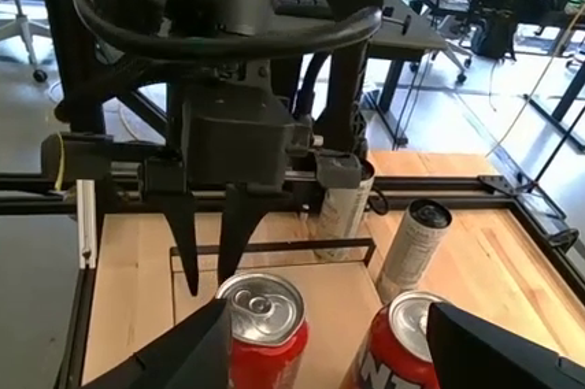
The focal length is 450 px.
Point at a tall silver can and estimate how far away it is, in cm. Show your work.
Location: (424, 226)
Edge pixels: (392, 243), (429, 261)
Size in pixels = √((429 − 392)² + (261 − 243)²) = 41 px
Actual size ≈ 5.2 cm
Distance from the camera = focal length × actual size ÷ size in pixels = 450 × 5.2 ÷ 41 = 57.1 cm
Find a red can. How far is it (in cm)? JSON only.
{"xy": [266, 303], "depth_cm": 26.4}
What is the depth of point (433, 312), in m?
0.103
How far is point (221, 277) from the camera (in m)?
0.293
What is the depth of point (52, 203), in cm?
64.8
